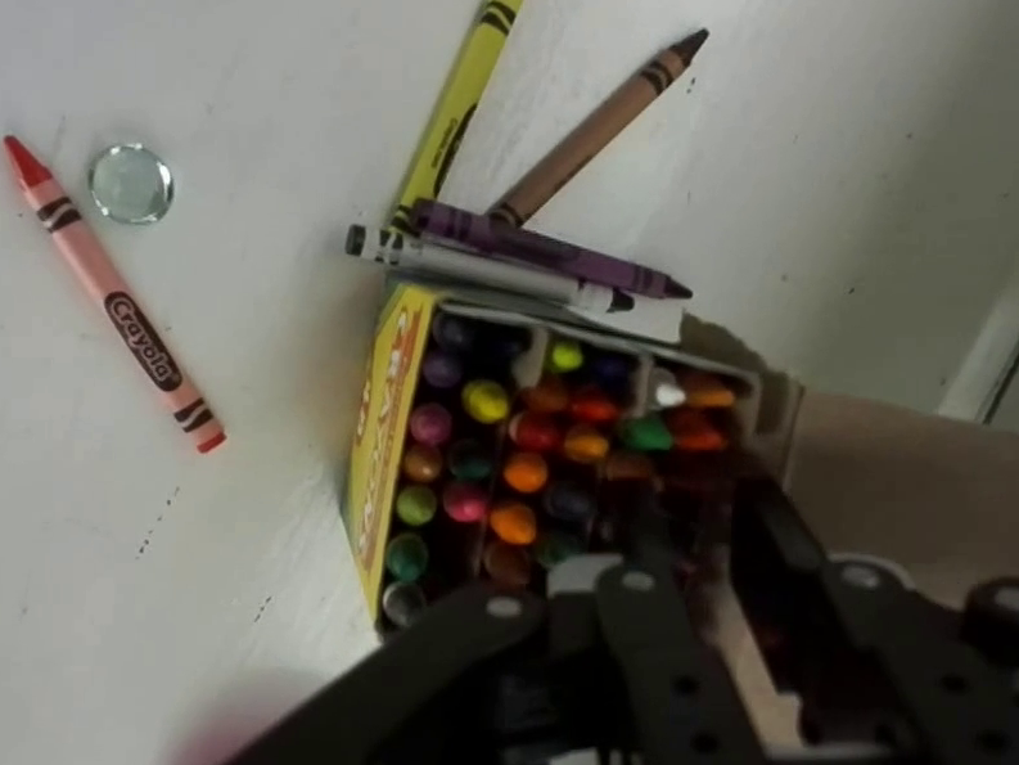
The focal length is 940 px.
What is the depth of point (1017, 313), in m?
0.328
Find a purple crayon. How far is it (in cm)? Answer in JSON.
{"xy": [454, 226], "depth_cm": 25.2}
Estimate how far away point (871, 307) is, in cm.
31.2
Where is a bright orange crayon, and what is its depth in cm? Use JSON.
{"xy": [77, 243], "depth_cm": 23.7}
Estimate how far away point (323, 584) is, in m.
0.280
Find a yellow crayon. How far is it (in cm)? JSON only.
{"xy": [482, 46], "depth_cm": 25.3}
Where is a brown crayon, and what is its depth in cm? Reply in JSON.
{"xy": [643, 89], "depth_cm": 26.8}
